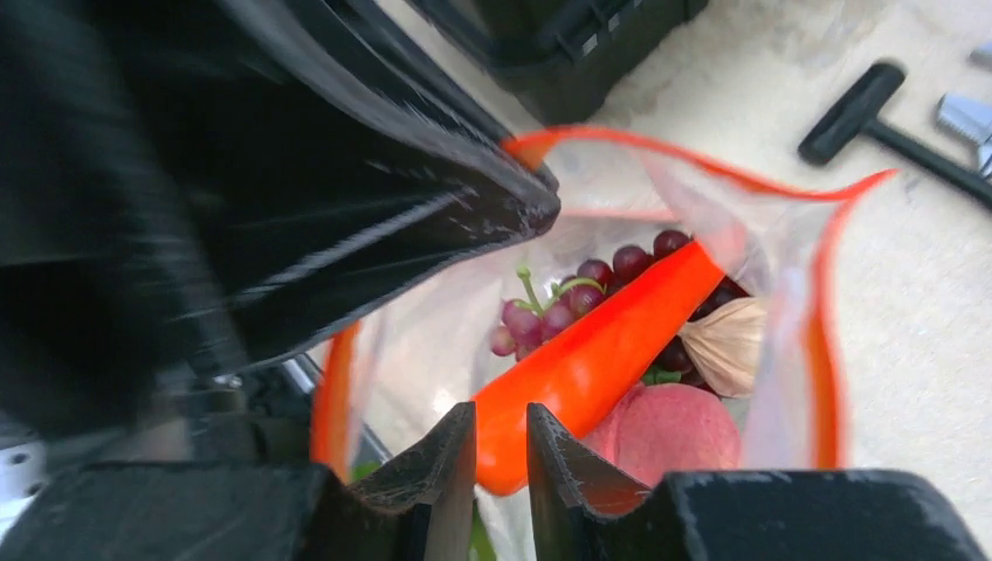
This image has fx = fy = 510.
1. Please estimate the fingertips' distance from the long red-orange toy vegetable located at (552,371). Use centimeters.
5.6
